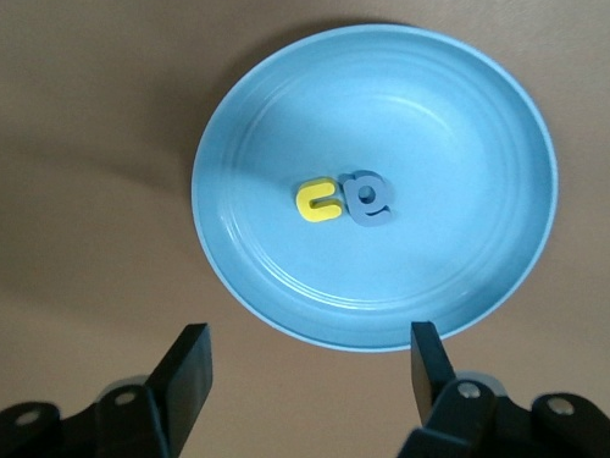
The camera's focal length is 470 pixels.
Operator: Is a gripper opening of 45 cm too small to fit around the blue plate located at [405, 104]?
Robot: no
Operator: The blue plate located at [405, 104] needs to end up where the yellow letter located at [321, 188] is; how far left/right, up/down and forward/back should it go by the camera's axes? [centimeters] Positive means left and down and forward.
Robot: +4.6, +4.6, +1.4
